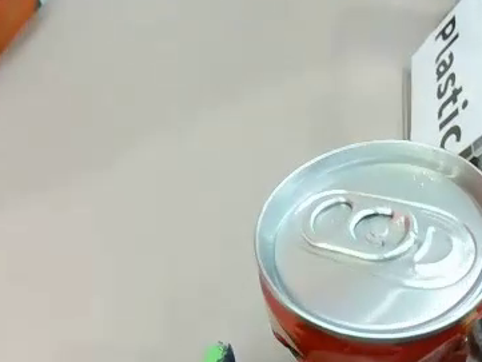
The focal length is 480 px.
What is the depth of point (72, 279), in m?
0.212
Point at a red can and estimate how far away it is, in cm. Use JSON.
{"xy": [381, 294], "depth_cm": 8.7}
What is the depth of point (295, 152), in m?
0.260
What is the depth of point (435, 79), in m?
0.254
